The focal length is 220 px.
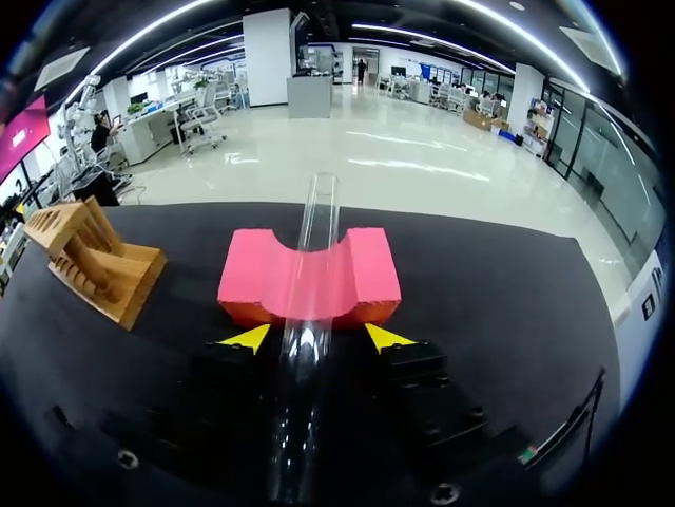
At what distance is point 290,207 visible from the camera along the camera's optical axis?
0.192 m

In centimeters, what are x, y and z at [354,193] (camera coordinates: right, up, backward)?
(23.7, 40.9, -169.6)

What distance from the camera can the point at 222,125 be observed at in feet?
10.885

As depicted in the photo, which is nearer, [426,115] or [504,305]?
[504,305]

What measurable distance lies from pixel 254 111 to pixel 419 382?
5039 millimetres

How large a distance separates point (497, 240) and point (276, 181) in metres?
1.836

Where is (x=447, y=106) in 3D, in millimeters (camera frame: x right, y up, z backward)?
(3333, 3796, -4472)

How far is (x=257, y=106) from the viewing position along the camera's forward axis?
4165 millimetres

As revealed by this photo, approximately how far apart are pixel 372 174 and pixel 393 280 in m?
1.989

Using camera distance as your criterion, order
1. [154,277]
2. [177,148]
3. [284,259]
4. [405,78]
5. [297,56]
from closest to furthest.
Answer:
1. [284,259]
2. [154,277]
3. [177,148]
4. [297,56]
5. [405,78]

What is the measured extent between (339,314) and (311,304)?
1.3cm

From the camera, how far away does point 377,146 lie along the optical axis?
7.972ft

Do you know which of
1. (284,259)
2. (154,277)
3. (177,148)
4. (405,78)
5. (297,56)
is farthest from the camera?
(405,78)

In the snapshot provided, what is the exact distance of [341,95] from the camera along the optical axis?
4.345m

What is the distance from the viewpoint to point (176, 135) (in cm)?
274.4

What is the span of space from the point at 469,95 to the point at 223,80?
237.15 inches

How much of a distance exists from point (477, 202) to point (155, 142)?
4.492 m

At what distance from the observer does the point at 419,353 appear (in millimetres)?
71

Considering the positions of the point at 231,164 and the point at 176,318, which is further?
the point at 231,164

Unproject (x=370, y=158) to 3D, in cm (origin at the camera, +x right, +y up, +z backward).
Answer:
(48.0, 90.9, -216.3)

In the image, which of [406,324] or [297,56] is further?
[297,56]

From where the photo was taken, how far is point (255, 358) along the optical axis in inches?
2.87

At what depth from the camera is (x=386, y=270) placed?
9.9 centimetres
